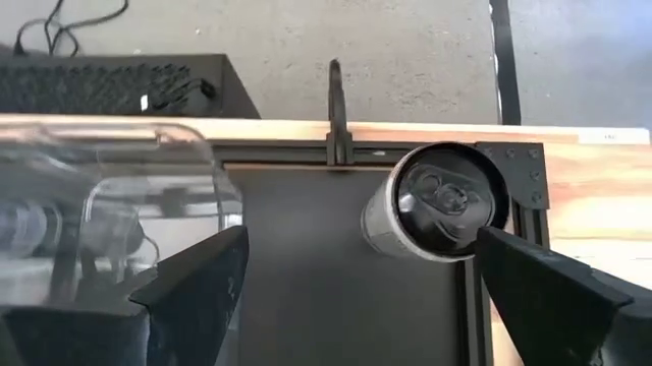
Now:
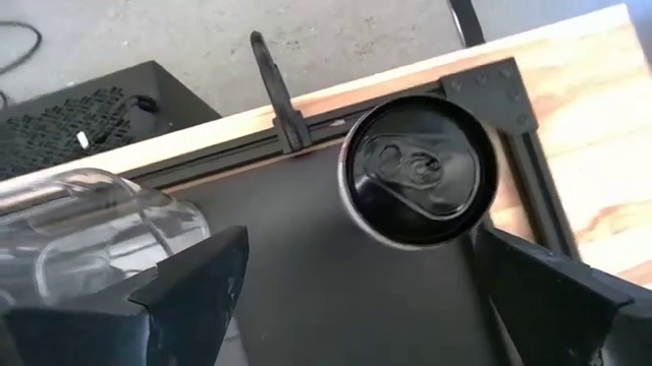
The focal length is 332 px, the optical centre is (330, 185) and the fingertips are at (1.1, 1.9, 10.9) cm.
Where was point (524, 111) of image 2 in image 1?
[540, 190]
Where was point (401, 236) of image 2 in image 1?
[424, 245]
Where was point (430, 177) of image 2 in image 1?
[456, 207]
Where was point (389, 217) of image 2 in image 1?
[418, 229]
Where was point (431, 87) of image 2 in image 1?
[466, 147]
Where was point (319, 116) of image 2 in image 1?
[366, 143]
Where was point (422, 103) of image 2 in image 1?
[463, 152]
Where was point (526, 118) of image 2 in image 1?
[540, 197]
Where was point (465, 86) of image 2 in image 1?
[495, 155]
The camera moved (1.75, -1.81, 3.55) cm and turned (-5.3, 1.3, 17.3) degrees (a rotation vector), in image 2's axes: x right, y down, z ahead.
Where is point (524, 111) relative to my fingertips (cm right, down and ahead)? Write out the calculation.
In image 1: (540, 190)
Lens distortion: small, but there's too little parallax to triangulate reliably
Depth by eye: about 24.9 cm
Right of the camera: about 14.7 cm
Down from the camera: about -5.6 cm
Offset = (right, down, depth) - fingertips = (14.7, -5.6, 24.9) - (1.1, 1.9, 10.9) = (13.6, -7.5, 14.0) cm
If I closed now, would that point be between the fingertips? no
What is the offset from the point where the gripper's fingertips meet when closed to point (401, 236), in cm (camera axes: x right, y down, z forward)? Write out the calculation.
In image 1: (424, 245)
Lens distortion: small
Corrected for the turn = (424, 245) rotated by (5.3, -1.3, -17.3) degrees = (424, 185)
Parallax in y = 185 - 236 = -51 px
Pixels from centre = 185 - 185 = 0 px
Depth = (focal length * move down - pixels from centre * move ahead) / parallax = (332 * (-1.81) - 0 * 3.55) / (-51) = (-600.92 - 0) / (-51) = -600.92 / (-51) = 11.8 cm
Right of the camera = (x - centre x) * depth / focal length = (401 - 330) * 11.8 / 332 = 2.5 cm
Down from the camera = (y - centre y) * depth / focal length = (236 - 185) * 11.8 / 332 = 1.8 cm
Offset = (right, down, depth) - fingertips = (2.5, 1.8, 11.8) - (1.1, 1.9, 10.9) = (1.4, -0.1, 0.9) cm
If I closed now, would that point be between the fingertips? maybe
